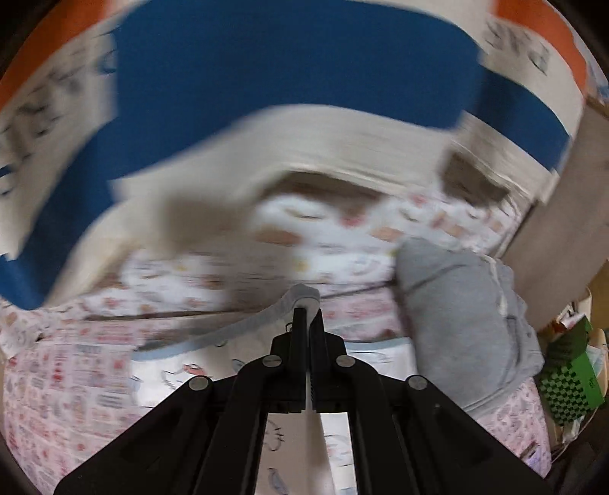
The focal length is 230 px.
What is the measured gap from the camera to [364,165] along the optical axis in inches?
5.06

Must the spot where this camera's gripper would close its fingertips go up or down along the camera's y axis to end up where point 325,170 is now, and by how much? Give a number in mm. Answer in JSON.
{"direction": "up", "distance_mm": 84}

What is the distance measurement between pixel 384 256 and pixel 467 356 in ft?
0.555

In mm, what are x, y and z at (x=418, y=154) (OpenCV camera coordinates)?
(68, -58, 116)

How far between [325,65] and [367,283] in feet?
0.929

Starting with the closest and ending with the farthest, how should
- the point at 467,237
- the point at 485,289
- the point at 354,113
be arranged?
the point at 354,113
the point at 485,289
the point at 467,237

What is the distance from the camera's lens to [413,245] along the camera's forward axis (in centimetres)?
27.6

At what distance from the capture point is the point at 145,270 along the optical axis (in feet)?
0.753

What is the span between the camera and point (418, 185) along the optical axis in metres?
0.132

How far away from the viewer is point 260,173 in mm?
116

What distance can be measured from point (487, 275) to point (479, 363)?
0.122m

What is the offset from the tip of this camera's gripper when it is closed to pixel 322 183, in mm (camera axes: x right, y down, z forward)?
(19, -99, 78)

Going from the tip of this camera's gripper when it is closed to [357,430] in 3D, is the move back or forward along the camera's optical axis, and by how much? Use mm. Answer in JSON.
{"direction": "back", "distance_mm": 80}

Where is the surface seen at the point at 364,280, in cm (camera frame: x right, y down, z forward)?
(8.6, 3.8, 31.6)

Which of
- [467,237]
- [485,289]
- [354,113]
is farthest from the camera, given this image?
[467,237]

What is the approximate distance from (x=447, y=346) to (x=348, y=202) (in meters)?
0.188

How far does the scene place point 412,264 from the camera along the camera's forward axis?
272mm

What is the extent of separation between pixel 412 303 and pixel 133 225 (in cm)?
31.5

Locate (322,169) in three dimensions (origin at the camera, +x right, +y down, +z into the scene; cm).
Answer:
(1.2, -4.9, 13.1)

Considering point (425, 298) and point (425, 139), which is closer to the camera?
point (425, 139)

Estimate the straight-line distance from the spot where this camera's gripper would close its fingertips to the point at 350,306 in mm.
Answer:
181

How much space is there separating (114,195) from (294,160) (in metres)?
0.151

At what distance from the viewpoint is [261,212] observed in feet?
0.684

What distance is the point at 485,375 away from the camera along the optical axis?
0.161 metres

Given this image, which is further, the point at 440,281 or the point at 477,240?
the point at 477,240

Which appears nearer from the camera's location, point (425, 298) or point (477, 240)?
point (425, 298)

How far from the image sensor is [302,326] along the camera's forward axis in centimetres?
10.5
